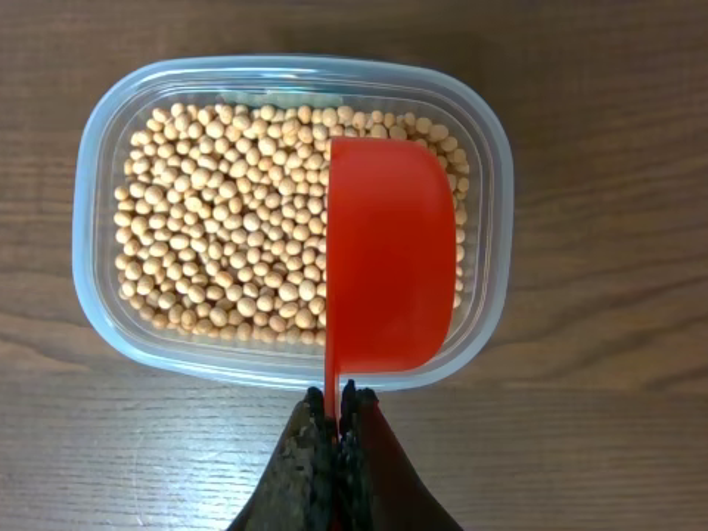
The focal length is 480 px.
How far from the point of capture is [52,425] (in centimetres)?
24.6

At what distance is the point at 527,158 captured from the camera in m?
0.242

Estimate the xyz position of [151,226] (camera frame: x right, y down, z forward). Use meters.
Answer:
(-0.081, -0.016, 0.185)

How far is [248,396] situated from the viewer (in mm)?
245

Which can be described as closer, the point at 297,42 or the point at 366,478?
the point at 366,478

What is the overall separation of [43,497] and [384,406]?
191 millimetres

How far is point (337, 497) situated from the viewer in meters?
0.066

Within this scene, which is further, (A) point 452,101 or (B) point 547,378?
(B) point 547,378

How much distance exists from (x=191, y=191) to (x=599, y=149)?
19.5 centimetres

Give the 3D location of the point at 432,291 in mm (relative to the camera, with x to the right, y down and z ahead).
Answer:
(16, 5, 101)

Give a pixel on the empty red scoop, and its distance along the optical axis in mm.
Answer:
[391,252], 98 mm

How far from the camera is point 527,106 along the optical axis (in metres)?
0.241

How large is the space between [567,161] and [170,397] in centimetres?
23.4

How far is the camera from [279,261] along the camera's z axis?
7.63 inches

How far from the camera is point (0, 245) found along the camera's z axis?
0.799ft

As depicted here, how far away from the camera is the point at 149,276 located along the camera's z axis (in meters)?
0.186

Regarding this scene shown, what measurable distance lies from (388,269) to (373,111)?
10.5 cm

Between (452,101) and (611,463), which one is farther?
(611,463)

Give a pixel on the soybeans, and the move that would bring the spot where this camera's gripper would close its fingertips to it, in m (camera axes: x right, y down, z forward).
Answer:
(223, 221), offset (-0.046, -0.052, 0.096)
